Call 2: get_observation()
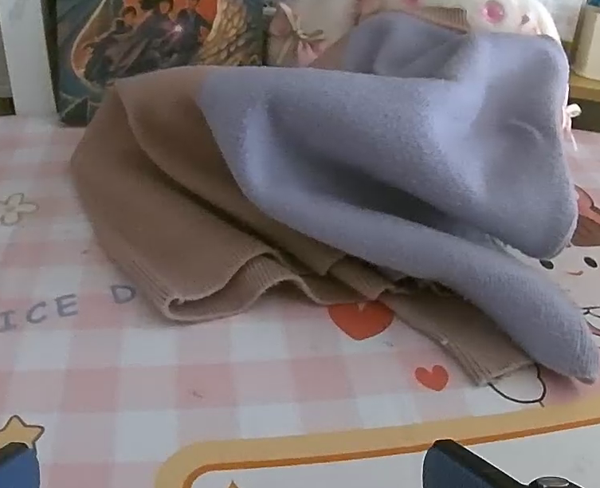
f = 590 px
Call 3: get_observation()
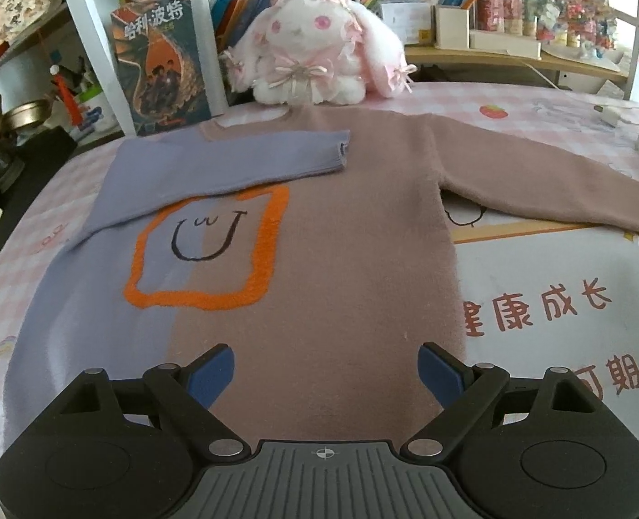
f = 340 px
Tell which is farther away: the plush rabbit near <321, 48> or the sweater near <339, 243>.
The plush rabbit is deeper.
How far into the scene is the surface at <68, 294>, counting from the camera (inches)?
Roughly 10.1 inches.
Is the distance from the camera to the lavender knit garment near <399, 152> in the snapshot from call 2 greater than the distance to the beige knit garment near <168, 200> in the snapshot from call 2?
no
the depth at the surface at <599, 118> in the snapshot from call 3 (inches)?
Approximately 13.3 inches.
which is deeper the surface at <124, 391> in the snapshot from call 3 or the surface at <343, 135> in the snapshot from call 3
That's the surface at <343, 135> in the snapshot from call 3.
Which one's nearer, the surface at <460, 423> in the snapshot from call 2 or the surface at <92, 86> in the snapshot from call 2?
The surface at <460, 423> in the snapshot from call 2 is nearer the lens.
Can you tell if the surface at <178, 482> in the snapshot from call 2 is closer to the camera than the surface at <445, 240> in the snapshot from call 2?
yes
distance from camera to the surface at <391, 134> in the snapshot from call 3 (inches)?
Somewhere near 13.1 inches.
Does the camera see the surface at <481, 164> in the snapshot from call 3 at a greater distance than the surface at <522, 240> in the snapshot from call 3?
yes
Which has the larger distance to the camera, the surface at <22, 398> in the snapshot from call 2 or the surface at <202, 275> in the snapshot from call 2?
The surface at <202, 275> in the snapshot from call 2 is further.
